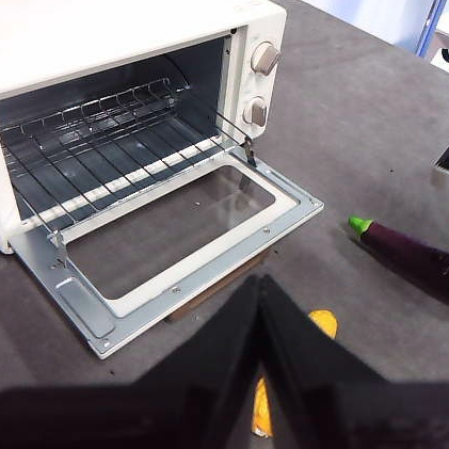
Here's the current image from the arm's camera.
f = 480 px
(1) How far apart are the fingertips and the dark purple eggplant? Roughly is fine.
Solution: 0.45 m
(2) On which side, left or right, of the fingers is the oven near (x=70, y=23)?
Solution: left
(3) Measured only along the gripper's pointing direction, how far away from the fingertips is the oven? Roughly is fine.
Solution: 0.38 m
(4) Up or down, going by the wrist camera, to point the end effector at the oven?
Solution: up
